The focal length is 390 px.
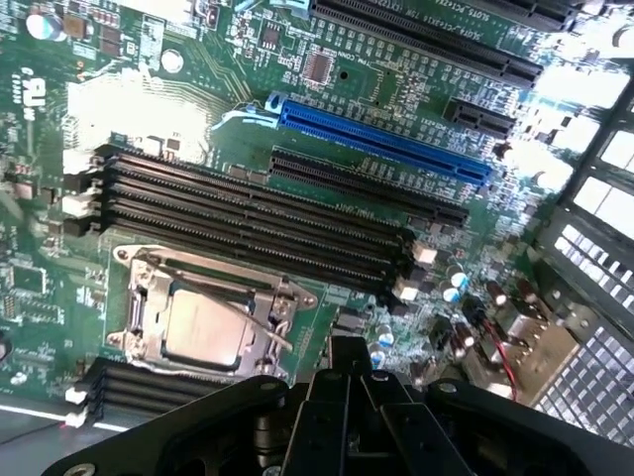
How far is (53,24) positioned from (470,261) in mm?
201

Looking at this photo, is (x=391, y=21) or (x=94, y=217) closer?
(x=391, y=21)

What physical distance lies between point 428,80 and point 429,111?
0.012m

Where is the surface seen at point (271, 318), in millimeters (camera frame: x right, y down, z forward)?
(-23, 40, 204)

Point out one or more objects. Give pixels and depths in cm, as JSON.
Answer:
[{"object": "metal-framed socket", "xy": [203, 315], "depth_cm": 19.8}, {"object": "motherboard", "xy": [376, 90], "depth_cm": 15.7}]

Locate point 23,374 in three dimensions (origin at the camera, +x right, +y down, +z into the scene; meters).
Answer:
(-0.173, 0.078, 0.227)

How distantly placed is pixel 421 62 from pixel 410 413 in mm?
129

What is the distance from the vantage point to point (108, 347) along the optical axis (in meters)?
0.218

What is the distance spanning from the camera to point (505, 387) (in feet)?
0.644

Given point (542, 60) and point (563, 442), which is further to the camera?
point (542, 60)

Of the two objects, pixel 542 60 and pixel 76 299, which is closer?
pixel 542 60

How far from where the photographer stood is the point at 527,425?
86 millimetres

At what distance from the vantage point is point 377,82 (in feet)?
0.511

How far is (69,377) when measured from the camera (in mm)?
228

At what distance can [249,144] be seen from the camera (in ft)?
0.546

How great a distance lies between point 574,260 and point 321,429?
140 mm

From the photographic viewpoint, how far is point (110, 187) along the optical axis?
17.2cm

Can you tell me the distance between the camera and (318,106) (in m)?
0.160
